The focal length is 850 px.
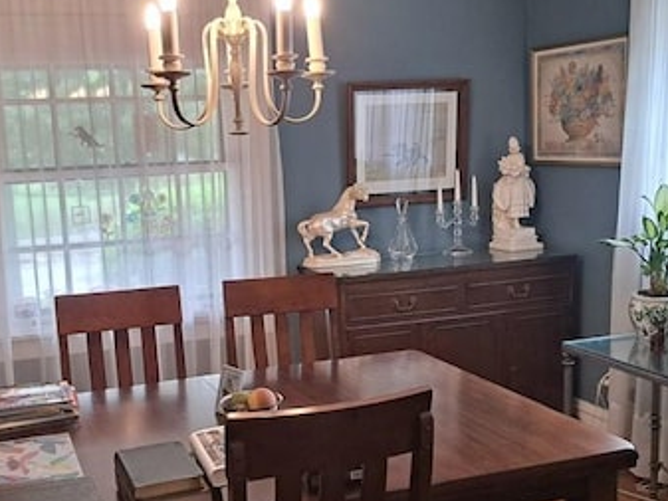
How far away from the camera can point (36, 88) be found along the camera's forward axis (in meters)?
3.42

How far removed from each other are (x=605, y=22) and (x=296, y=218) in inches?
62.2

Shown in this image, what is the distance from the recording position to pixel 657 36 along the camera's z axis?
11.7 ft

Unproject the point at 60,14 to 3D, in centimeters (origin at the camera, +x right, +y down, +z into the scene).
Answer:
(-111, -96, 342)

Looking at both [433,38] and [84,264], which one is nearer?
[84,264]

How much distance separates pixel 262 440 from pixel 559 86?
319 centimetres

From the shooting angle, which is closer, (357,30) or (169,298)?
(169,298)

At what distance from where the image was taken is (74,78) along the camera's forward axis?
347 centimetres

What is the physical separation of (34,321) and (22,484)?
2.02m

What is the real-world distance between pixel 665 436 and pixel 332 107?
79.1 inches

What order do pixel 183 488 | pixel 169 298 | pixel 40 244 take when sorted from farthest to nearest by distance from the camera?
pixel 40 244
pixel 169 298
pixel 183 488

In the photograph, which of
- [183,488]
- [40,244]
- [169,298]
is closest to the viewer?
[183,488]

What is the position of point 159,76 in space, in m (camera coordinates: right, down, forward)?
(-0.39, -0.38, 1.87)

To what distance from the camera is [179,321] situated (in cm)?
262

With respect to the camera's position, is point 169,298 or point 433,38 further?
point 433,38

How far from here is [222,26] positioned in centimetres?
207

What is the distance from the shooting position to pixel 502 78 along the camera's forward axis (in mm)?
4380

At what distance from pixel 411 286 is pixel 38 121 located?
1727 millimetres

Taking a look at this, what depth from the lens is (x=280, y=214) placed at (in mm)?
3887

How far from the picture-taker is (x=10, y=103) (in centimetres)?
339

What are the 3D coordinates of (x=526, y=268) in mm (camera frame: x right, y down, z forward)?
(864, 88, 3984)

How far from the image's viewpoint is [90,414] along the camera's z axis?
2125mm

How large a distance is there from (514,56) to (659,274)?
165 cm
